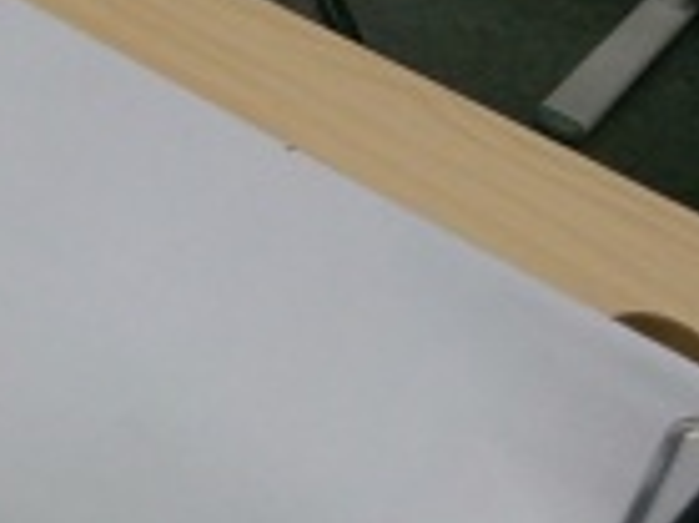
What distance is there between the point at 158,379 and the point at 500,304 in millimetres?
119

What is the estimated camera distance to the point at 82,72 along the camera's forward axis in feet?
1.37

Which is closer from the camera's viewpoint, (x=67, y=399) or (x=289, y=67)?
(x=67, y=399)

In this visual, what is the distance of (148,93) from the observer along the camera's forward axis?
41.6cm

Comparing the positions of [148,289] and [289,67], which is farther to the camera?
[289,67]

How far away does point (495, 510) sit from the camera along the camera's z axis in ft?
1.07

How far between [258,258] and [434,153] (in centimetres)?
11.5

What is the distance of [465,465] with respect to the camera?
33.3 cm

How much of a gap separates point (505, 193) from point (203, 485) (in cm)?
19.4

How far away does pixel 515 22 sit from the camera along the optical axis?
168.0cm

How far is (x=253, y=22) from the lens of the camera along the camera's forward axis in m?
0.49

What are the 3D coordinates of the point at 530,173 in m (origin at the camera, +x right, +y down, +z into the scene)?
(0.069, -0.035, 0.460)

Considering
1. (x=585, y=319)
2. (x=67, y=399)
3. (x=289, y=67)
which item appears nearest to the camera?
(x=67, y=399)

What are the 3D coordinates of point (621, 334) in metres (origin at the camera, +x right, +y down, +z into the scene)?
(0.085, 0.024, 0.381)

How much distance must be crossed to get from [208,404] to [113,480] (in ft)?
0.13

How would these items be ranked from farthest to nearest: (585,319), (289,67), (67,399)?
(289,67), (585,319), (67,399)

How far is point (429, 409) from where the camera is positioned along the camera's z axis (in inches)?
13.52

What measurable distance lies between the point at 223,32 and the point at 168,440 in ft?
0.75

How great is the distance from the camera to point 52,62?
41.8 centimetres

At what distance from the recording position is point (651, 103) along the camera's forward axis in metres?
1.61

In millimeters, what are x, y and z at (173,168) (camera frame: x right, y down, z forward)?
(-64, -34, 391)

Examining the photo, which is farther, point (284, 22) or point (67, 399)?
point (284, 22)

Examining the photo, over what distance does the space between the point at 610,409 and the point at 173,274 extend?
0.14m
